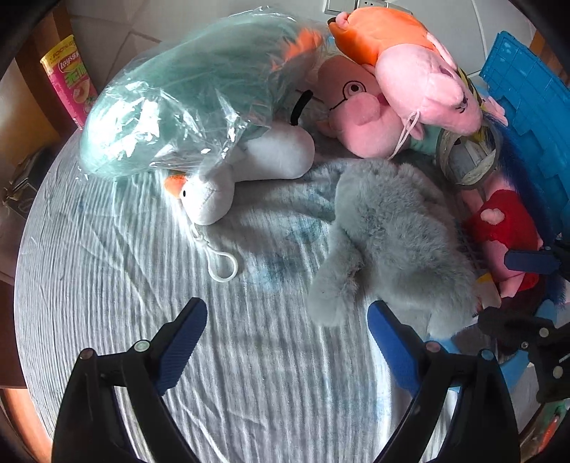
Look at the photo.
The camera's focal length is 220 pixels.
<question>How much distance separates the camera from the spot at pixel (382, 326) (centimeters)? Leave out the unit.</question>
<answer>9.3</answer>
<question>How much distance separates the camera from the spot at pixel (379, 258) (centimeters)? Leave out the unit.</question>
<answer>12.9</answer>
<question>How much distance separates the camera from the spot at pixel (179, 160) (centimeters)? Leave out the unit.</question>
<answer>11.3</answer>
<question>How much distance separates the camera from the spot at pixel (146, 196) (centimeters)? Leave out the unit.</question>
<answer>19.5</answer>
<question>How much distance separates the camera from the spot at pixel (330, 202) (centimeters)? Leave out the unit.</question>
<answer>19.9</answer>
